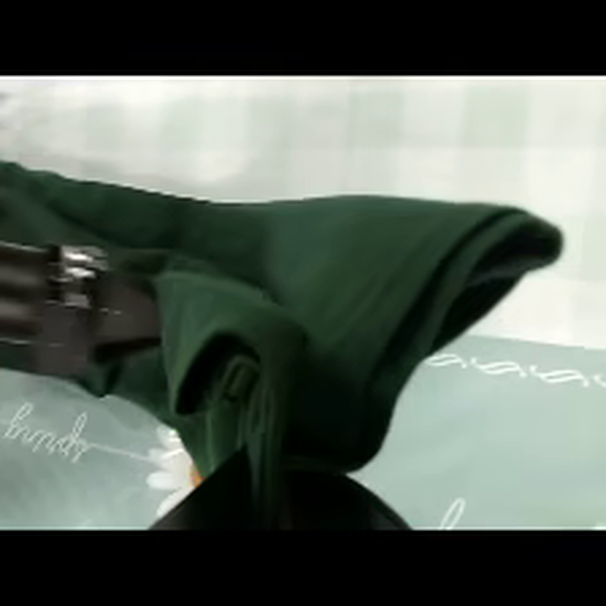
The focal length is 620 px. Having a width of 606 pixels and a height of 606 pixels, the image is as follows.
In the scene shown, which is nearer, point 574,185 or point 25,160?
point 574,185

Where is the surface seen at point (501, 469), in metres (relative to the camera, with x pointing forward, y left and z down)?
(0.394, -0.152, 0.084)

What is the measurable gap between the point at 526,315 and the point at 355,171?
0.15 meters

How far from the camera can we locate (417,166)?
1.376 feet

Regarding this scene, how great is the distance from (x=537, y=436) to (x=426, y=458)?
0.07 metres

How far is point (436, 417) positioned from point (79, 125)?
391 millimetres

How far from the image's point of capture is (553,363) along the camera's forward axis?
1.255ft

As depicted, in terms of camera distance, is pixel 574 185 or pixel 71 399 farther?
pixel 71 399

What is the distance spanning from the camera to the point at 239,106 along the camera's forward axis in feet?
1.57

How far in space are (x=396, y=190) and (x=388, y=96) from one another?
6.6 centimetres

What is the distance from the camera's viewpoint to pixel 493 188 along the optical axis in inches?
15.68

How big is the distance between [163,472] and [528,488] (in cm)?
26.9

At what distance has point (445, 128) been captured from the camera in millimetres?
413

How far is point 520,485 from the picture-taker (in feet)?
1.28

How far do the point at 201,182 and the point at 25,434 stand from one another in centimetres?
26.8

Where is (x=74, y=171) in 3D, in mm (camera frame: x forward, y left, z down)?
(547, 166, -146)

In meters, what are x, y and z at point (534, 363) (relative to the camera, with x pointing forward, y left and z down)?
(0.387, -0.169, 0.017)

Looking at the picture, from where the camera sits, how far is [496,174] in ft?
1.30

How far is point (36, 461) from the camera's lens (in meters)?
0.54

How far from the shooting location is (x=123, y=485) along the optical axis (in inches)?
20.22

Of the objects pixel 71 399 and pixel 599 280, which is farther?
pixel 71 399
